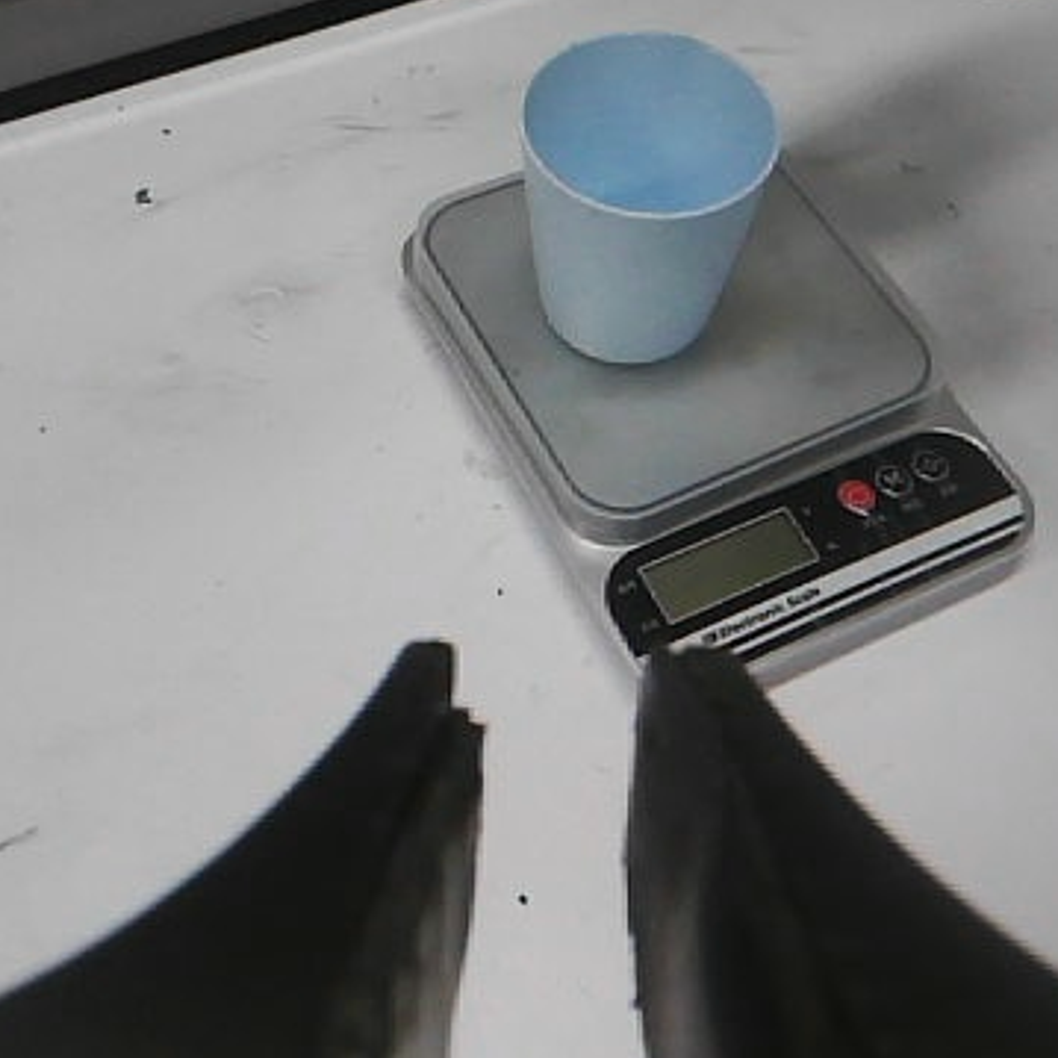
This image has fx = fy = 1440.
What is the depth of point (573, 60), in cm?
42.8
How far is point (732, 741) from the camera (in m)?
0.104
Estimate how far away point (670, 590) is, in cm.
43.2
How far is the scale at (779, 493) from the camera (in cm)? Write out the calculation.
True size ≈ 14.3 cm
Edge pixels: (531, 494), (894, 291)
Size in pixels = √((894 − 531)² + (494 − 291)²) = 416 px
Distance from the camera = focal length × true size ÷ size in pixels = 1440 × 14.3 ÷ 416 = 49.5 cm
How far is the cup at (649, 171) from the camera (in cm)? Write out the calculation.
True size ≈ 9.9 cm
Edge pixels: (649, 33), (649, 361)
Size in pixels = 361 − 33 = 328 px
Distance from the camera = focal length × true size ÷ size in pixels = 1440 × 9.9 ÷ 328 = 43.5 cm
